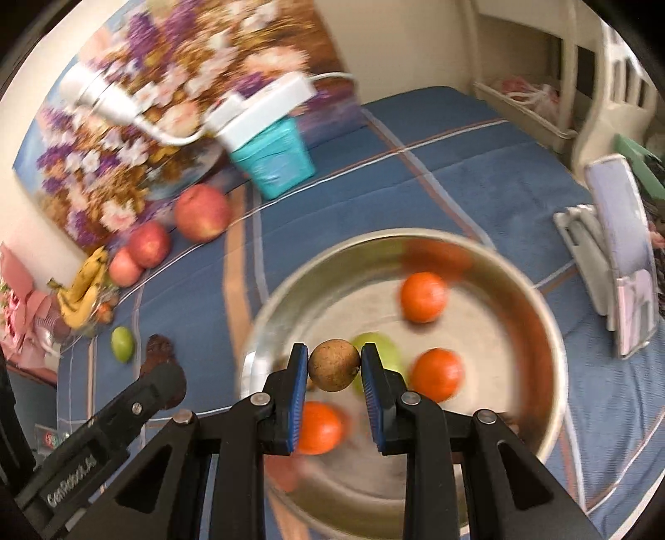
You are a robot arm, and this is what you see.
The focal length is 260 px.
To line the small brown fruit located at (333,364) up vertically with the green fruit located at (121,338) in the picture, must the small brown fruit located at (333,364) slide to the left?
yes
If you packed items into a bag while scanning the picture left to right, would the small brown fruit located at (333,364) go in after the green fruit located at (121,338)?
yes
